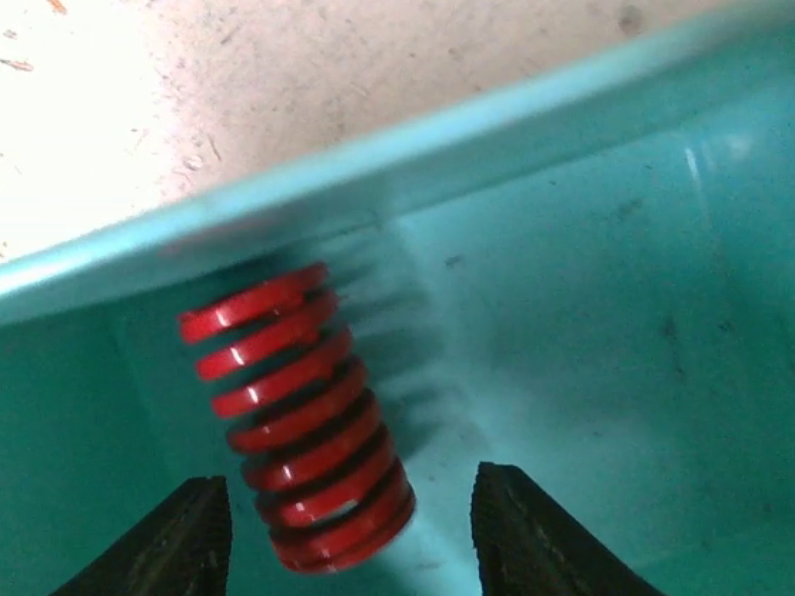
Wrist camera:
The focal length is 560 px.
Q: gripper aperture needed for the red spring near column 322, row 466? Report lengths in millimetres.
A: 26 millimetres
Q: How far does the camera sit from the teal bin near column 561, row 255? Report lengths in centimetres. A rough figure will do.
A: 11 centimetres
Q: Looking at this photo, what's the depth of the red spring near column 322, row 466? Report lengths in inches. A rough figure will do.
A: 4 inches
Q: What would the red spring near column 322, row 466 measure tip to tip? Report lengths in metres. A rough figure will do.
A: 0.05 metres
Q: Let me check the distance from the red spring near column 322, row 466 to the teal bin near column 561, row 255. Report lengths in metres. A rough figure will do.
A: 0.06 metres
